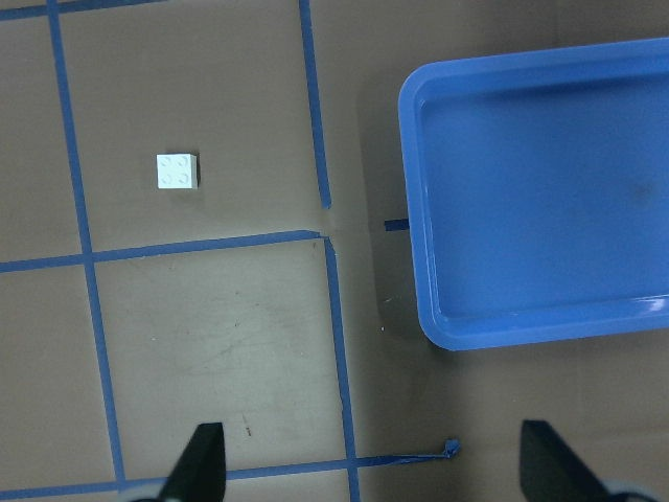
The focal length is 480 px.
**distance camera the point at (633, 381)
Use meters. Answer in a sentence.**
The z-distance from the camera to the point at (633, 381) is 0.492 meters.

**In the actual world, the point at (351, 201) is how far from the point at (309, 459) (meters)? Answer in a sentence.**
The 3D distance between the point at (351, 201) and the point at (309, 459) comes to 0.272 meters.

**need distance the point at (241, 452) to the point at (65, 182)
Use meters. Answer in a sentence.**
As the crow flies, the point at (241, 452) to the point at (65, 182) is 0.328 meters.

